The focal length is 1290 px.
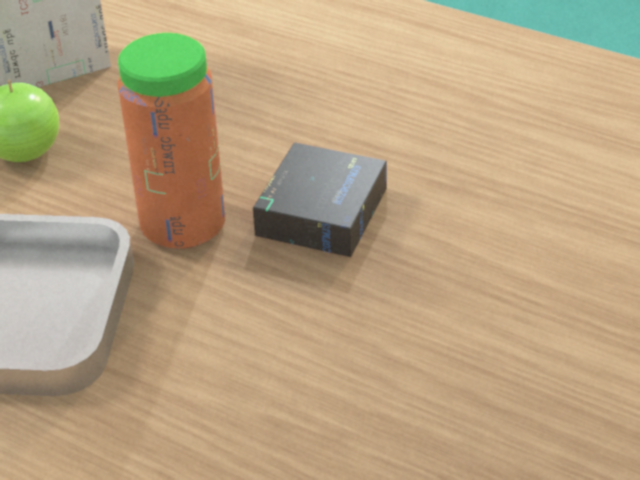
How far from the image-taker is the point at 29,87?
984mm

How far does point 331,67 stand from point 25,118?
268mm

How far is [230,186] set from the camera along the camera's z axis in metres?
0.973

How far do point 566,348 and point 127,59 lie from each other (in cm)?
34.1

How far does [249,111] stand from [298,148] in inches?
4.00

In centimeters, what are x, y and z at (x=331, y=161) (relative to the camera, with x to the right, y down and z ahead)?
(0.8, -5.8, 94.7)

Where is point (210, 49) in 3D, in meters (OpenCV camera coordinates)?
(-0.095, -0.165, 1.117)

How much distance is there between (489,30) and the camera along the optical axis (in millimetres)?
1128

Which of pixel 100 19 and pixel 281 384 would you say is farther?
pixel 100 19

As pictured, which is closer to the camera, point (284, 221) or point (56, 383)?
point (56, 383)

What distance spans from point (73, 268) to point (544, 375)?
0.333 meters

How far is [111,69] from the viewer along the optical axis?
109.8cm

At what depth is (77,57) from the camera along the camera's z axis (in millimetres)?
1079

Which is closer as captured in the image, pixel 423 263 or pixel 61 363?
pixel 61 363

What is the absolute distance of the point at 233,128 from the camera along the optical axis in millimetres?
1029

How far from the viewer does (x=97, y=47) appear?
1.083m

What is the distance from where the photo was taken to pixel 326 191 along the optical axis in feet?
3.021
